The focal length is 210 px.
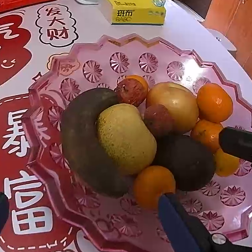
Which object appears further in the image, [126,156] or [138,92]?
[138,92]

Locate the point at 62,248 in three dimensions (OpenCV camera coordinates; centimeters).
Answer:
(-5.6, 11.9, 16.9)

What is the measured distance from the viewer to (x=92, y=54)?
249 millimetres

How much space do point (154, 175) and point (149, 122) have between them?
0.050 metres

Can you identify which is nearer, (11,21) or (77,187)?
(77,187)

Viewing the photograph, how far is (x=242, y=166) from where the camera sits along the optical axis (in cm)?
21.5

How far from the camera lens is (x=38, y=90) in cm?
18.5

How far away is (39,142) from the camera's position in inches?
6.25

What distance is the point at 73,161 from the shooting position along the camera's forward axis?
6.37 inches

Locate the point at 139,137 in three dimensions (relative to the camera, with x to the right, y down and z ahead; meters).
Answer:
(0.012, 0.010, 0.182)

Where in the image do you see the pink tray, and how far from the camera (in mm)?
[170,66], 289 mm

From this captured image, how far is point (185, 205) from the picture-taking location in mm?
199

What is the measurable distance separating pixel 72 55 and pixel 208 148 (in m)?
0.184

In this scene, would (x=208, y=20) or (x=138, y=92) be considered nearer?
(x=138, y=92)

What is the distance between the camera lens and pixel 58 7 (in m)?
0.445

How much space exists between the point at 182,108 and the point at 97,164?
0.115 metres

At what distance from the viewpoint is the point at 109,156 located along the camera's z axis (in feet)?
0.577

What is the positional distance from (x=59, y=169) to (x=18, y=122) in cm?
12.1
